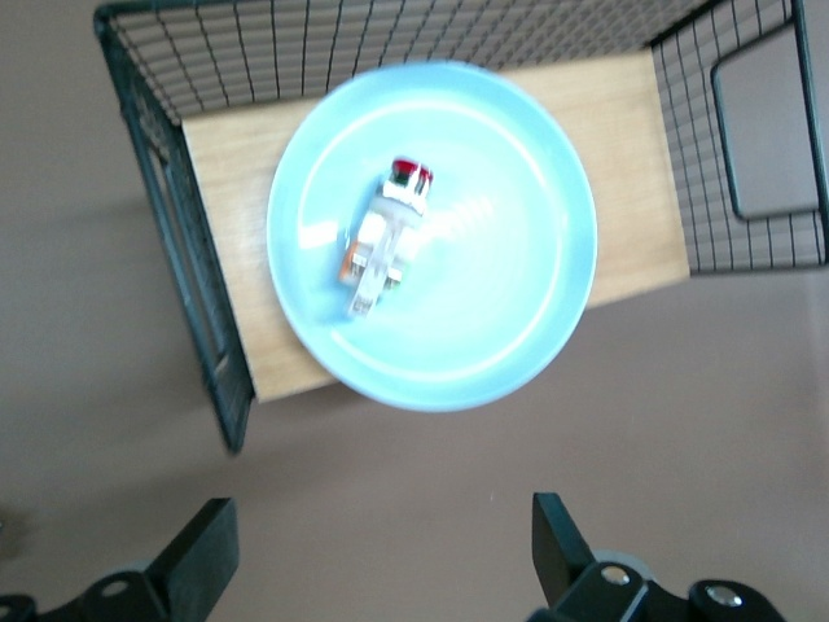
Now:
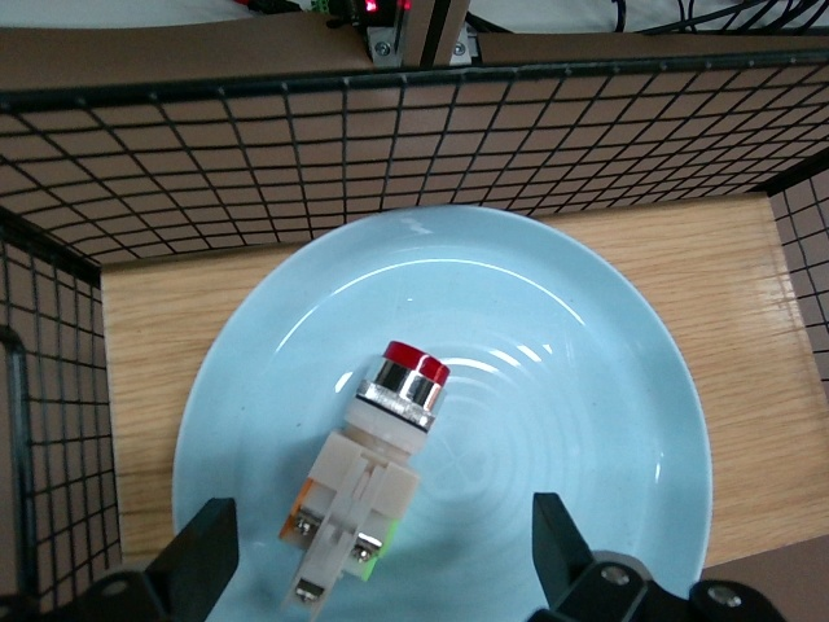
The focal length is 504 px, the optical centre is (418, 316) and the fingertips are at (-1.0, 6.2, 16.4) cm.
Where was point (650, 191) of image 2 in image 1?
[567, 50]
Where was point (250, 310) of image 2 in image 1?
[300, 140]
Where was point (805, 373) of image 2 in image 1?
[665, 183]
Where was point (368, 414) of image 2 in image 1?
[386, 203]
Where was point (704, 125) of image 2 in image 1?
[596, 0]
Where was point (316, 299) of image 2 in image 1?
[340, 134]
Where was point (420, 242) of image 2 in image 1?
[408, 91]
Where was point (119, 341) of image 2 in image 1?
[204, 170]
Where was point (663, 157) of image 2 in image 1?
[572, 25]
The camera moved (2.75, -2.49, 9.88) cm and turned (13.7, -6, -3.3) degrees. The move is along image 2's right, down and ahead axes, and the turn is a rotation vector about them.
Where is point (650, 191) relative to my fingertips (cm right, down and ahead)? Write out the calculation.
Same point in image 1: (567, 50)
Lens distortion: small
With the camera's turn undone = (567, 50) rotated by (-13.7, 6, 3.3) degrees = (622, 192)
Parallax in x = 622 - 650 = -28 px
Pixels from centre = 622 - 418 = 204 px
Depth = (focal length · move right - pixels from centre · move ahead) / parallax = (504 · 2.75 - 204 · 9.88) / (-28) = (1386 - 2015.52) / (-28) = -629.52 / (-28) = 22.5 cm
Right of the camera ≈ 10.5 cm
Down from the camera ≈ -5.7 cm
From the fingertips = (right, down, depth) - fingertips = (10.5, -5.7, 22.5) - (-1.0, 6.2, 16.4) = (11.5, -11.9, 6.1) cm
Would the fingertips close on that exact spot? no
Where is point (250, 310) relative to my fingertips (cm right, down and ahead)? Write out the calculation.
Same point in image 1: (300, 140)
Lens distortion: small
With the camera's turn undone = (300, 140) rotated by (-13.7, 6, 3.3) degrees = (366, 264)
Parallax in x = 366 - 250 = 116 px
Pixels from centre = 366 - 418 = -52 px
Depth = (focal length · move right - pixels from centre · move ahead) / parallax = (504 · 2.75 - (-52) · 9.88) / 116 = (1386 - (-513.76)) / 116 = 1899.76 / 116 = 16.4 cm
Right of the camera = (x - centre x) · depth / focal length = (250 - 418) · 16.4 / 504 = -5.5 cm
Down from the camera = (y - centre y) · depth / focal length = (310 - 316) · 16.4 / 504 = -0.2 cm
From the fingertips = (right, down, depth) - fingertips = (-5.5, -0.2, 16.4) - (-1.0, 6.2, 16.4) = (-4.5, -6.4, 0.0) cm
Would the fingertips close on that exact spot? no
